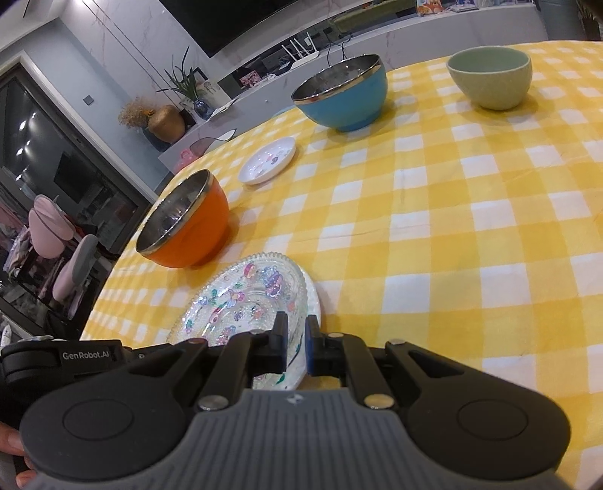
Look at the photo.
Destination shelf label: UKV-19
closer to camera: the chair near (71, 274) or the pale green bowl near (494, 83)? -> The pale green bowl.
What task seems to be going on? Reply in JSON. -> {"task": "handling a clear patterned plate with a gripper at a table"}
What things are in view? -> A black gripper, plates, an orange bowl, a blue bowl, a pale green bowl, a checked tablecloth, pink chairs and a vase with a plant are in view.
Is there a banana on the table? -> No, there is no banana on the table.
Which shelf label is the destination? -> UKV-19
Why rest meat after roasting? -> Resting lets the meat hold on to more of its juices when it is cut.
